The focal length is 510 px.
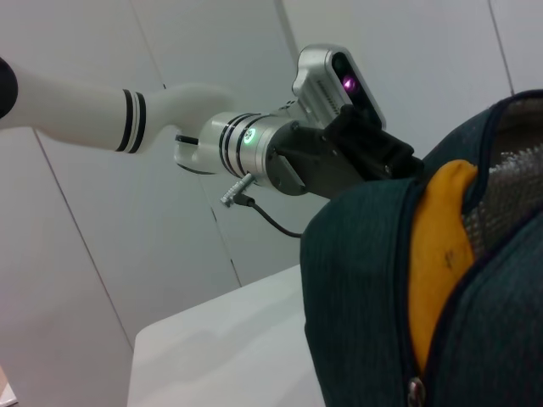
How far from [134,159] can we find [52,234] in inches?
12.57

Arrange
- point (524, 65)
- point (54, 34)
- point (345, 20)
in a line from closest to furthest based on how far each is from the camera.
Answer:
point (524, 65)
point (345, 20)
point (54, 34)

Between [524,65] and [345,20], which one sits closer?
[524,65]

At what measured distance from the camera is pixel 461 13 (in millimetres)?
698

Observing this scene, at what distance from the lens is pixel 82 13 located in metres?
1.392

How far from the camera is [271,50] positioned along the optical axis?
1.439 metres

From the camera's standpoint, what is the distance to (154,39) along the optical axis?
1416 mm

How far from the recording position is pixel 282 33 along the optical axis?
1432mm

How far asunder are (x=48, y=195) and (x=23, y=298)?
30.5 centimetres

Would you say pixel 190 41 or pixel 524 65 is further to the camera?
pixel 190 41

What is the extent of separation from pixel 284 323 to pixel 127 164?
1.033 meters

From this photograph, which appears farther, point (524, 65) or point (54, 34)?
point (54, 34)

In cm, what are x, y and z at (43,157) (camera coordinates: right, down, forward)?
(-65.6, -13.6, 145.6)

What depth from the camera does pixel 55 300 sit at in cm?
150.6

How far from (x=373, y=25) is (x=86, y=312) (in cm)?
113.0

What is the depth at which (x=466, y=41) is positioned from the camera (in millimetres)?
710

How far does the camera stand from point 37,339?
1.511 metres

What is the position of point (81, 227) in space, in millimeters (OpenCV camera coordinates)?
(-564, 64, 1488)

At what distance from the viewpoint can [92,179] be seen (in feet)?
4.830

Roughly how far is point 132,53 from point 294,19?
46.1cm

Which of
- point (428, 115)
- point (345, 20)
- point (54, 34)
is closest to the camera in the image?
point (428, 115)

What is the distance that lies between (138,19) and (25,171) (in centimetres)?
53.0

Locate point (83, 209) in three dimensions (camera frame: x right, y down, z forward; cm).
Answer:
(-55.5, 1.2, 148.3)
